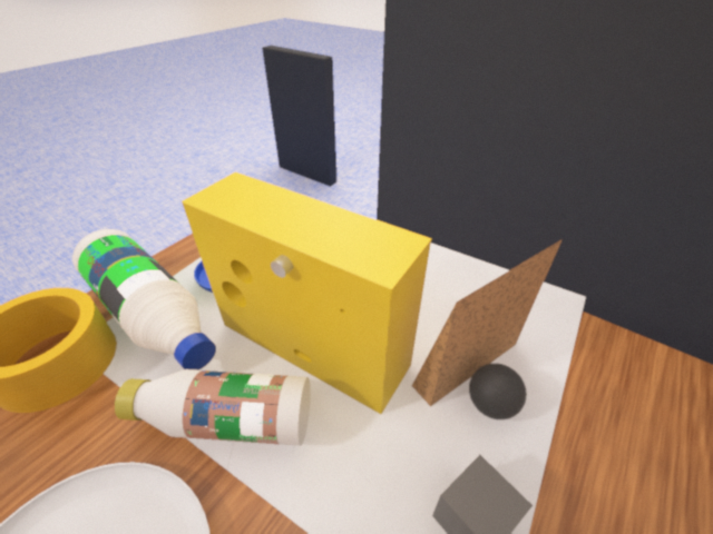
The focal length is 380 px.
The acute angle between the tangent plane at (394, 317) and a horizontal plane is 90°.
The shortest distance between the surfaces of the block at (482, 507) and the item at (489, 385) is 42 millimeters.
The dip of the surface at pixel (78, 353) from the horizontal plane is 90°.
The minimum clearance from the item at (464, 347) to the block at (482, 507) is 58 millimeters.
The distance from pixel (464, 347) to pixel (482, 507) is 101 millimeters.
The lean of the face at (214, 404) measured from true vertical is 62°.
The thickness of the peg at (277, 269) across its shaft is 13 millimeters.
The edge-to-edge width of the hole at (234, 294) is 28 millimeters.
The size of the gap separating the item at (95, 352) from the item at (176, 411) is 54 millimeters.
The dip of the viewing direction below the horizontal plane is 41°.
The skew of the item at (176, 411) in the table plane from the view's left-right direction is 4°.
